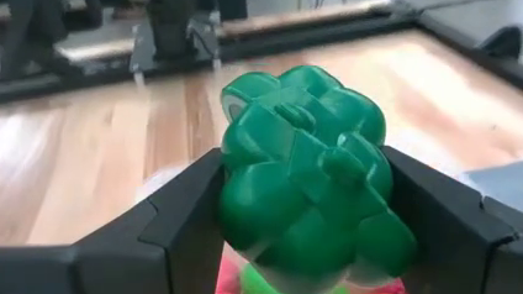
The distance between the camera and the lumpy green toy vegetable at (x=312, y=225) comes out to 7.9 centimeters.
